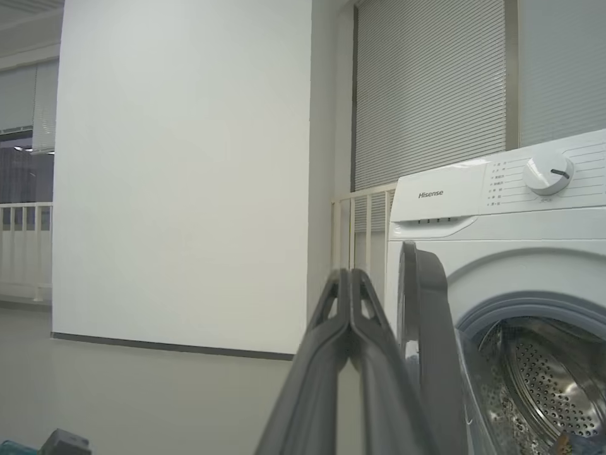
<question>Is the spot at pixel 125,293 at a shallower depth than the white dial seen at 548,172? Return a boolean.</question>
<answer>false</answer>
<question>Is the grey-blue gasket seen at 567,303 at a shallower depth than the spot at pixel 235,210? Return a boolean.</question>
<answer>true</answer>
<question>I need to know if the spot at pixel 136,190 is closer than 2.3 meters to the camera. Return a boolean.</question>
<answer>true</answer>
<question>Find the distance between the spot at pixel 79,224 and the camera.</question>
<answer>178.2 centimeters</answer>
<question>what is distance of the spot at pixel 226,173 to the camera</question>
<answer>152.1 centimeters</answer>
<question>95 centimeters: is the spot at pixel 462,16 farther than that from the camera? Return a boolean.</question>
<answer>true</answer>
